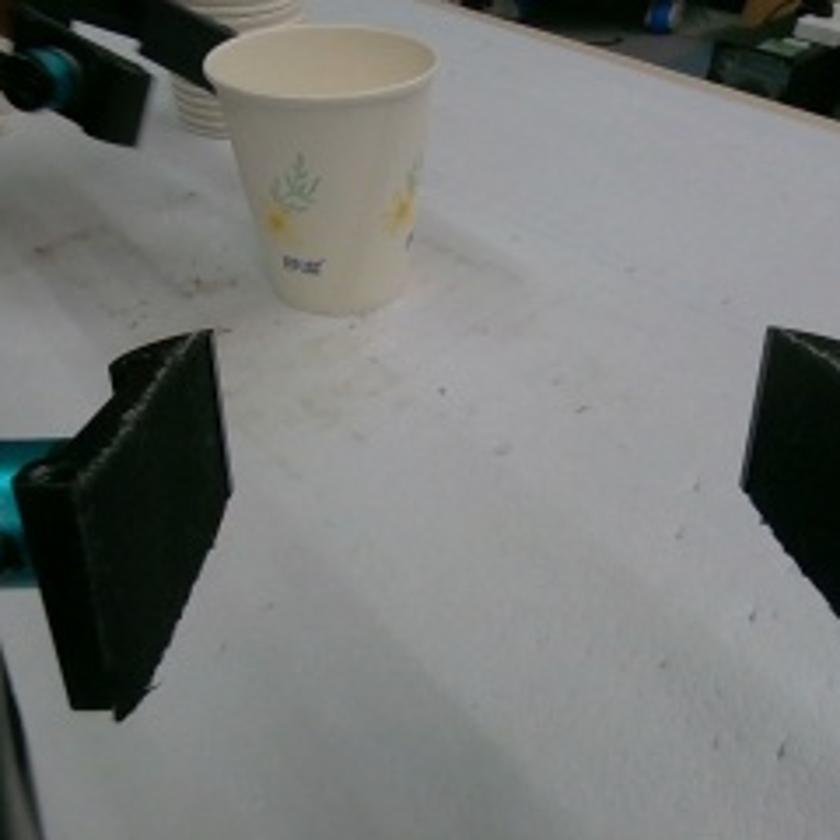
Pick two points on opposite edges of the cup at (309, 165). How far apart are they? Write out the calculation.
Actual size ≈ 5.9 cm
Opposite edges: (235, 156), (419, 180)
Size in the image = √((419 - 235)² + (180 - 156)²) = 186 px
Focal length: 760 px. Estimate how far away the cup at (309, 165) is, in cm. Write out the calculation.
Depth = focal length · actual size / size in the image = 760 · 5.9 / 186 = 24.1 cm
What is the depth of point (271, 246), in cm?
26.2
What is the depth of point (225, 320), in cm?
27.1
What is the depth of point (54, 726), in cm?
16.2
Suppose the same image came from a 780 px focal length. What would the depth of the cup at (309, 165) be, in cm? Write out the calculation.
Depth = focal length · actual size / size in the image = 780 · 5.9 / 186 = 24.7 cm
